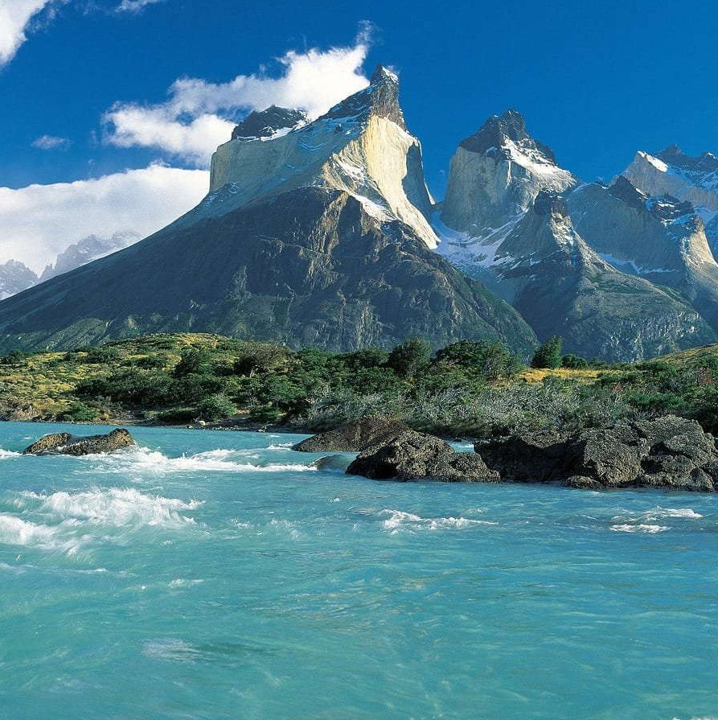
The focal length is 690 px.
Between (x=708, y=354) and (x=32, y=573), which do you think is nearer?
(x=32, y=573)

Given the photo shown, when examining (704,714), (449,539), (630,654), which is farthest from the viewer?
(449,539)

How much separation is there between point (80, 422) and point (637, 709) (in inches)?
1947

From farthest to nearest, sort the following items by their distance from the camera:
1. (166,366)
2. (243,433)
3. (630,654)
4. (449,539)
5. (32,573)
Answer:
1. (166,366)
2. (243,433)
3. (449,539)
4. (32,573)
5. (630,654)

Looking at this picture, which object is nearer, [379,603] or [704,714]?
[704,714]

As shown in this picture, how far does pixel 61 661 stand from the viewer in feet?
21.1

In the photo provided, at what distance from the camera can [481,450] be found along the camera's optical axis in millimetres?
24007

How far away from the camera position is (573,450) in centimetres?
2138

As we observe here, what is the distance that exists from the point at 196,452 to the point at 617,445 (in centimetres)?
1756

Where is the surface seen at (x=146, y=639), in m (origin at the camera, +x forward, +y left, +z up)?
(6.88, 2.11, -2.77)

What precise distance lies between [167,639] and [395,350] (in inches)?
2256

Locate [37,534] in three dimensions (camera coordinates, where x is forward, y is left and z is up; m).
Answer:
(11.75, 5.41, -2.94)

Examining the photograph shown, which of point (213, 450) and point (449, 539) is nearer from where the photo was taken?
point (449, 539)

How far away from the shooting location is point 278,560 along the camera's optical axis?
1025 centimetres

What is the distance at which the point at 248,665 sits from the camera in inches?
245

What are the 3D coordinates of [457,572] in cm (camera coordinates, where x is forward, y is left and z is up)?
(953, -136, -295)

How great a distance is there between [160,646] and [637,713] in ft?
14.2

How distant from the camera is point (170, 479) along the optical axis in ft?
68.9

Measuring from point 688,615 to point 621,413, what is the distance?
89.9ft

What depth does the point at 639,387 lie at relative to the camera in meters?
42.2

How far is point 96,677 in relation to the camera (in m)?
6.05

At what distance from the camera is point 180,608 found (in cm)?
784

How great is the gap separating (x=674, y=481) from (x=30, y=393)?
54.1m
